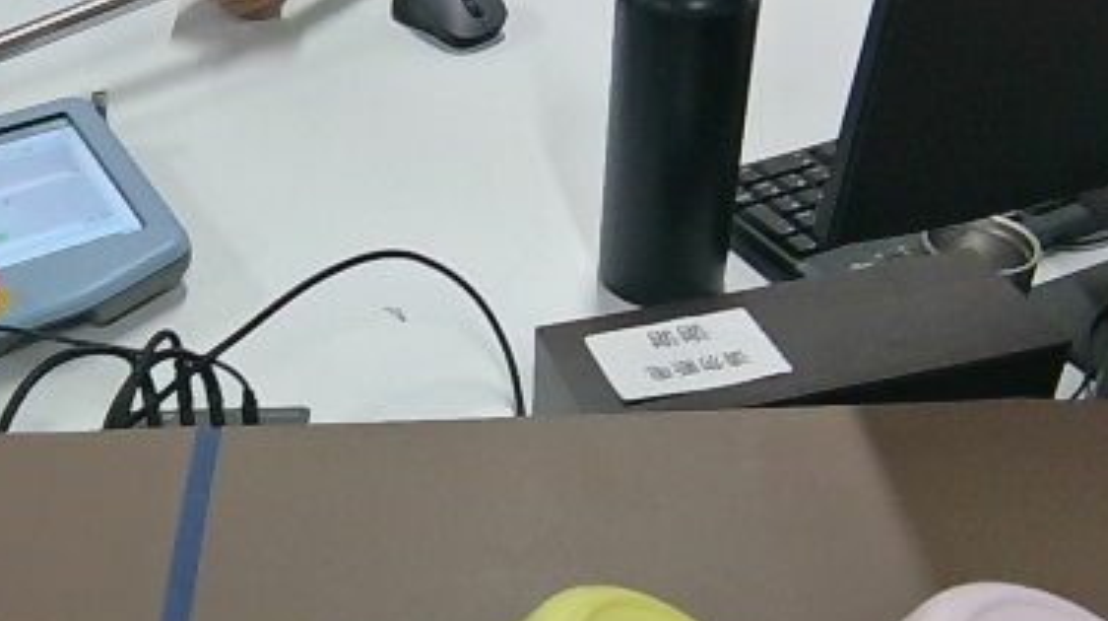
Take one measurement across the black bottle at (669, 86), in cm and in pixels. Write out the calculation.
Physical size ≈ 6.6 cm
Edges: (613, 83), (746, 91)
Size in pixels = √((746 − 613)² + (91 − 83)²) = 133 px
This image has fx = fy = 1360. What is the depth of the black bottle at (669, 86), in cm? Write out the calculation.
Distance from the camera = focal length × physical size / size in pixels = 1360 × 6.6 / 133 = 67.5 cm
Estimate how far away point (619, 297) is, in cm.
75.9
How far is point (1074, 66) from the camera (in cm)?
53.5
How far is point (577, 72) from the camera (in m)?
0.976
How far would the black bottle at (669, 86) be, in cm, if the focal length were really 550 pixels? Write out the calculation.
Distance from the camera = focal length × physical size / size in pixels = 550 × 6.6 / 133 = 27.3 cm
